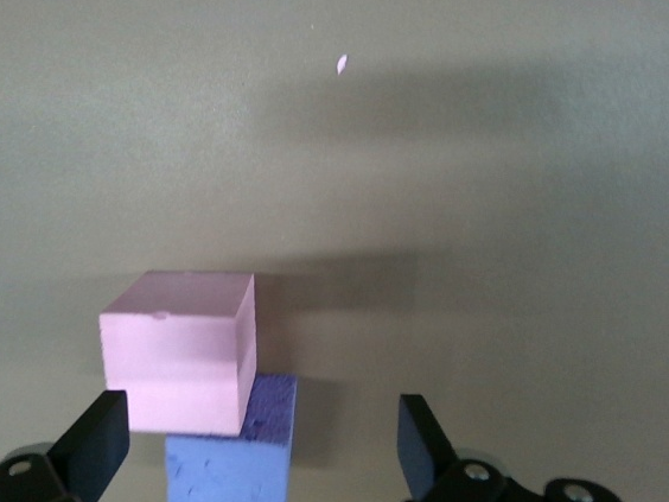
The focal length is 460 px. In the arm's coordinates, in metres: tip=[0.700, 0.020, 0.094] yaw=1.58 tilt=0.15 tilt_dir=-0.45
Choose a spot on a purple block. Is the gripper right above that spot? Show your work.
Purple block: pixel (224, 481)
Where the gripper would land: (286, 314)
Offset right in the picture ~ -0.027 m
Offset up in the picture ~ -0.064 m
Picture right, in the arm's axes = (cos(yaw), sin(yaw)) = (cos(1.58), sin(1.58)) = (-0.009, 1.000)
Picture up, in the arm's axes = (-sin(yaw), cos(yaw)) = (-1.000, -0.009)
Move = offset right * picture right + offset up * picture up = -0.027 * (-0.009, 1.000) + (-0.064) * (-1.000, -0.009) = (0.064, -0.026) m
Target = tip + move = (0.700, 0.020) + (0.064, -0.026) = (0.764, -0.006) m
Length of the move = sqrt(0.064**2 + (-0.026)**2) = 0.069 m
Lined up (within 0.02 m)? 0.069 >= 0.02, so no
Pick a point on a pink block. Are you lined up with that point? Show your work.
Pink block: pixel (177, 334)
Where the gripper would land: (286, 314)
Offset right in the picture ~ -0.043 m
Offset up in the picture ~ 0.014 m (as if seen from straight overhead; perspective puts the point's pixel below the landing spot)
Picture right, in the arm's axes = (cos(yaw), sin(yaw)) = (cos(1.58), sin(1.58)) = (-0.009, 1.000)
Picture up, in the arm's axes = (-sin(yaw), cos(yaw)) = (-1.000, -0.009)
Move = offset right * picture right + offset up * picture up = -0.043 * (-0.009, 1.000) + 0.014 * (-1.000, -0.009) = (-0.014, -0.043) m
Target = tip + move = (0.700, 0.020) + (-0.014, -0.043) = (0.686, -0.023) m
Length of the move = sqrt((-0.014)**2 + (-0.043)**2) = 0.045 m
Lined up (within 0.02 m)? 0.045 >= 0.02, so no
